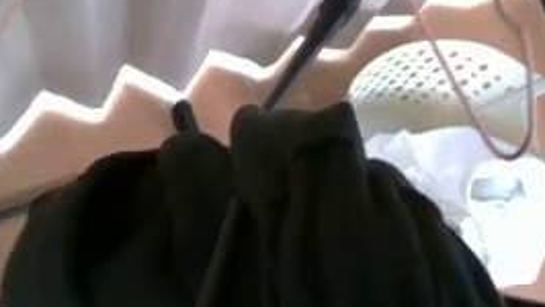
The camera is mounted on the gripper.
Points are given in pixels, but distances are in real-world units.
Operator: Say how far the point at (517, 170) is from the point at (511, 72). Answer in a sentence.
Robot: The Euclidean distance from the point at (517, 170) to the point at (511, 72) measures 0.22m.
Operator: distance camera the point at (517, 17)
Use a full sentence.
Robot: The distance between the camera and the point at (517, 17) comes out to 1.79m.
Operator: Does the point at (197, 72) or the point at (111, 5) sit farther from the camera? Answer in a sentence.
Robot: Comparing the point at (111, 5) and the point at (197, 72), the more distant object is the point at (197, 72).
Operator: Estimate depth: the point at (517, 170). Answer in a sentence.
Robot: In this image, the depth of the point at (517, 170) is roughly 1.22m.
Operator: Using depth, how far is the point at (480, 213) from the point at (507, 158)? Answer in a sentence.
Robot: A string stretched from the point at (480, 213) to the point at (507, 158) would measure 0.13m.
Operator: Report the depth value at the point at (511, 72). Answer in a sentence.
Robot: Seen from the camera, the point at (511, 72) lies at a depth of 1.34m.
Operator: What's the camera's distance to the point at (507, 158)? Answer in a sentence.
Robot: Seen from the camera, the point at (507, 158) lies at a depth of 1.24m.
